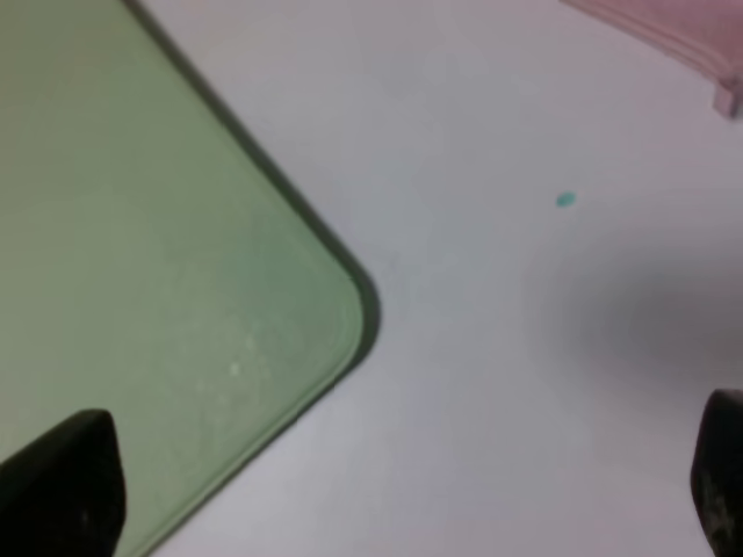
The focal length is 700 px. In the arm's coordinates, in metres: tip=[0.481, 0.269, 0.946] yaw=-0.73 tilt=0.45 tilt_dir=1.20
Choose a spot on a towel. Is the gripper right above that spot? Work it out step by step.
Towel: at (679, 35)
Spot straight below the gripper: (459, 352)
Offset right in the image ≈ 0.098 m
Offset up in the image ≈ 0.140 m
Image right, in the arm's axes = (cos(yaw), sin(yaw)) = (cos(-0.73), sin(-0.73)) = (0.745, -0.667)
Image up, in the arm's axes = (-sin(yaw), cos(yaw)) = (0.667, 0.745)
Move = offset right · image right + offset up · image up = 0.098 · (0.745, -0.667) + 0.140 · (0.667, 0.745) = (0.166, 0.039) m
Target = tip + move = (0.481, 0.269) + (0.166, 0.039) = (0.647, 0.308) m
Distance to move = √(0.166² + 0.039²) = 0.171 m
Lined up (within 0.02 m)? 0.171 ≥ 0.02, so no
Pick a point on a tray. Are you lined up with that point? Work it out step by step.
Tray: at (139, 232)
Spot straight below the gripper: (459, 352)
Offset right in the image ≈ -0.163 m
Offset up in the image ≈ 0.061 m
Image right, in the arm's axes = (cos(yaw), sin(yaw)) = (cos(-0.73), sin(-0.73)) = (0.745, -0.667)
Image up, in the arm's axes = (-sin(yaw), cos(yaw)) = (0.667, 0.745)
Move = offset right · image right + offset up · image up = -0.163 · (0.745, -0.667) + 0.061 · (0.667, 0.745) = (-0.081, 0.154) m
Target = tip + move = (0.481, 0.269) + (-0.081, 0.154) = (0.400, 0.423) m
Distance to move = √((-0.081)² + 0.154²) = 0.174 m
Lined up (within 0.02 m)? 0.174 ≥ 0.02, so no
